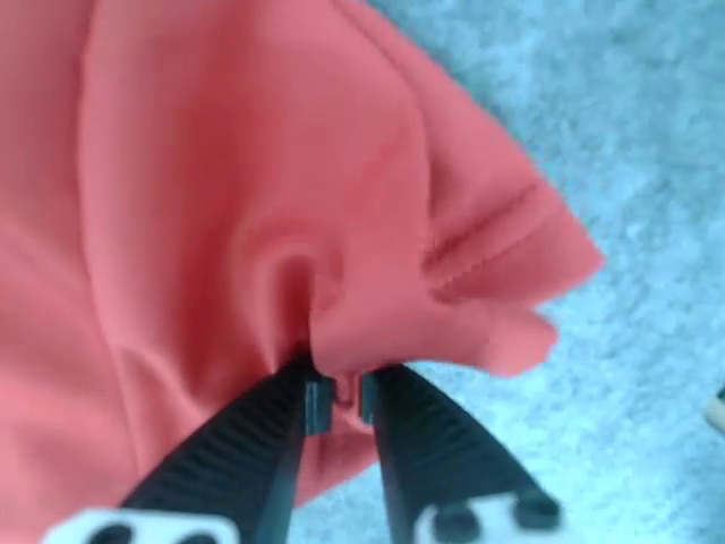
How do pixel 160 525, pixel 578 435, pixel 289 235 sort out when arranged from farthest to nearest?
pixel 578 435, pixel 289 235, pixel 160 525

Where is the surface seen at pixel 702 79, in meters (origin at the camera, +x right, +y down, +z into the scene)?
(0.060, -0.034, 0.089)

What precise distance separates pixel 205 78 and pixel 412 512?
0.075 meters

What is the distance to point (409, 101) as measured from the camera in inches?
3.26

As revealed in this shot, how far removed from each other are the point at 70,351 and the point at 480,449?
84 millimetres

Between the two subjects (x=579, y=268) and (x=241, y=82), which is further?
(x=579, y=268)

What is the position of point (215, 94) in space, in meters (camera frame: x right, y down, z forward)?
(-0.023, -0.029, 0.082)

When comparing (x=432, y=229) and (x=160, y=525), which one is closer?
(x=160, y=525)

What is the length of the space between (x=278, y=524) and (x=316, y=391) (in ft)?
0.097

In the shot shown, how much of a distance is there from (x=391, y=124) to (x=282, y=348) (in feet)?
0.174

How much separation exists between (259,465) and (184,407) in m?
0.030

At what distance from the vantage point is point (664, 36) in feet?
0.279

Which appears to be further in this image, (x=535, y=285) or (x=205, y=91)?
(x=535, y=285)

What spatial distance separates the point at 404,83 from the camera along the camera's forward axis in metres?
0.082

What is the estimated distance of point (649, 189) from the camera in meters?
0.100

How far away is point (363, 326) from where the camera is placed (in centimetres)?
10.5

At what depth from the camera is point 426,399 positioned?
0.350 ft

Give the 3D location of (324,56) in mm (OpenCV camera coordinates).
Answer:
(-6, -34, 80)

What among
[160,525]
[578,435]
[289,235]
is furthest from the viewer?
[578,435]

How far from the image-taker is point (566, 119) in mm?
92

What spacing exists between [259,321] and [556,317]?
0.215ft

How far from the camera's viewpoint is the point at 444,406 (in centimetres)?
10.4

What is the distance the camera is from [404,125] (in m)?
0.085
